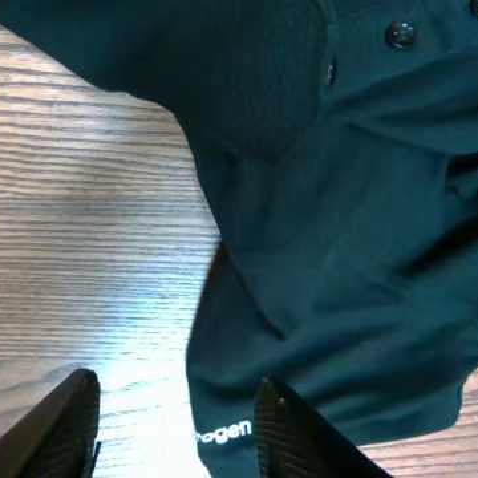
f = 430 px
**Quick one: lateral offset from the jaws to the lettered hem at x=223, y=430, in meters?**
Should be 0.025 m right.

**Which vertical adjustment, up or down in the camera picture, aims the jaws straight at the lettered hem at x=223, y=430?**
Down.

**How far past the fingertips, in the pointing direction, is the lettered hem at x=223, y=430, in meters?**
Estimated 0.096 m.

